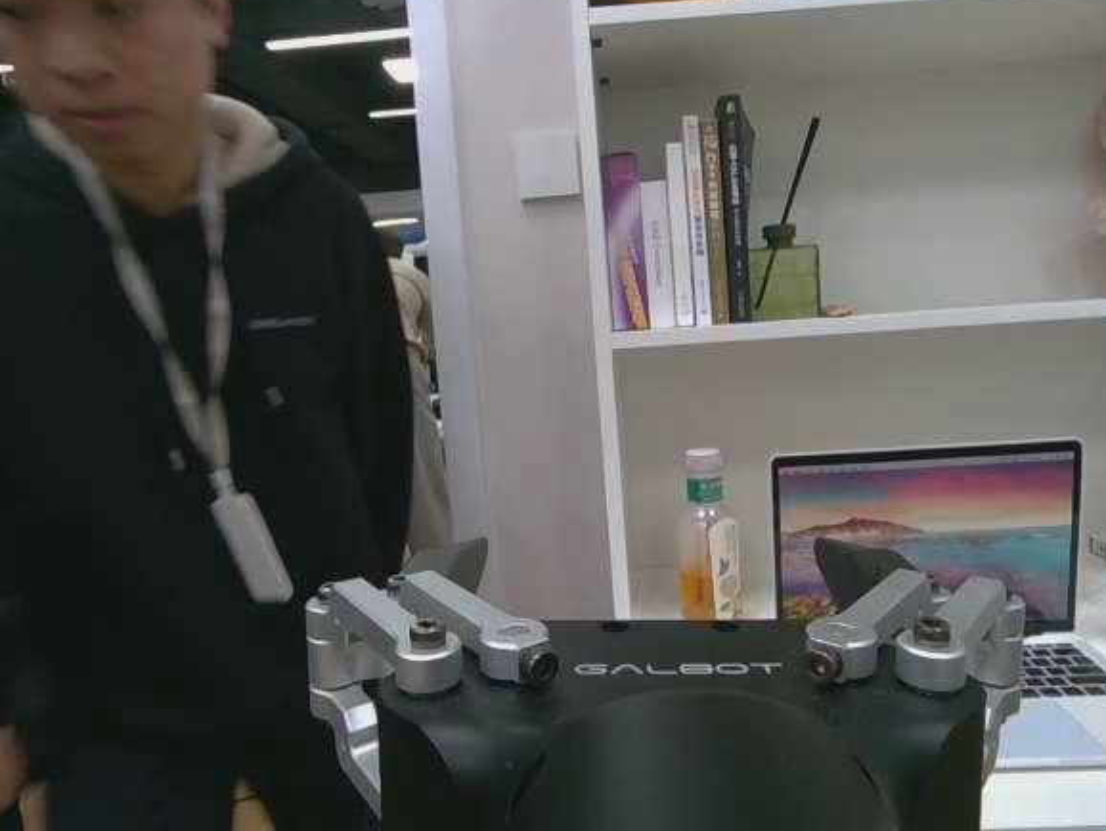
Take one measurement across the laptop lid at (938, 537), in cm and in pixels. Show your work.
True span ≈ 29.9 cm
Opposite edges: (775, 537), (1078, 537)
Apparent span = 1078 − 775 = 303 px
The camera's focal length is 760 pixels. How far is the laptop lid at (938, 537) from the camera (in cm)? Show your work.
Distance from the camera = focal length × true span / apparent span = 760 × 29.9 / 303 = 75.0 cm
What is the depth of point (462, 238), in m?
1.066
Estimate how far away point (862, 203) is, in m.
1.038
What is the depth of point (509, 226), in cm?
107.0
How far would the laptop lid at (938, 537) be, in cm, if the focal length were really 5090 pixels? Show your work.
Distance from the camera = focal length × true span / apparent span = 5090 × 29.9 / 303 = 502.3 cm
